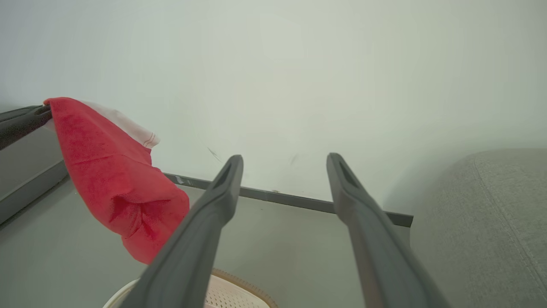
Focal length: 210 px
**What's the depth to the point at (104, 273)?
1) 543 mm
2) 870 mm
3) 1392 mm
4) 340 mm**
1

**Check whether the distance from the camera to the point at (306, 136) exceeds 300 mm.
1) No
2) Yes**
2

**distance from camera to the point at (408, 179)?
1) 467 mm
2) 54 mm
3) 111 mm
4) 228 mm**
1

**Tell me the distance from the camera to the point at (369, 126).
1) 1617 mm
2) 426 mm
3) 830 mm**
2

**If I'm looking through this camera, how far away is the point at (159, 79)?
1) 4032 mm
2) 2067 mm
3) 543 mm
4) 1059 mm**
3

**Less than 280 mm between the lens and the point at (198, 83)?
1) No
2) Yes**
1

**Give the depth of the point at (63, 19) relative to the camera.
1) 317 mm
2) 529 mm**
2

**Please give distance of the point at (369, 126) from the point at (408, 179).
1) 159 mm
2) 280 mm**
1

